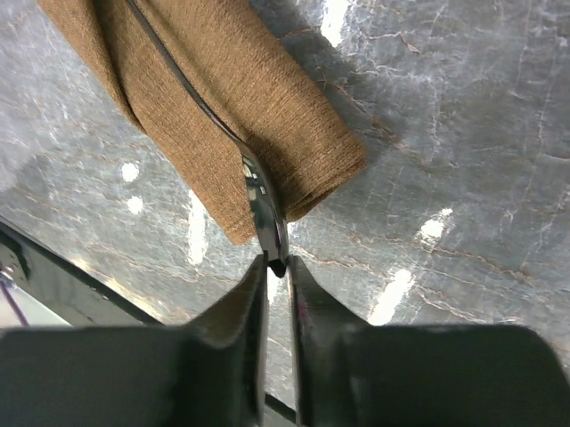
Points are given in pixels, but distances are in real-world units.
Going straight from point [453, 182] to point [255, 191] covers 76 mm.
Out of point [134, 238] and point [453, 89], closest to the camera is point [453, 89].
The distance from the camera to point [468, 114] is 118 mm.
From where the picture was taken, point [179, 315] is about 295 mm away.
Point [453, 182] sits 132 mm from the camera.
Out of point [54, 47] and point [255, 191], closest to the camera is point [255, 191].
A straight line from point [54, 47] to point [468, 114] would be 221 mm long.
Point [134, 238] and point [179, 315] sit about 78 mm from each other.
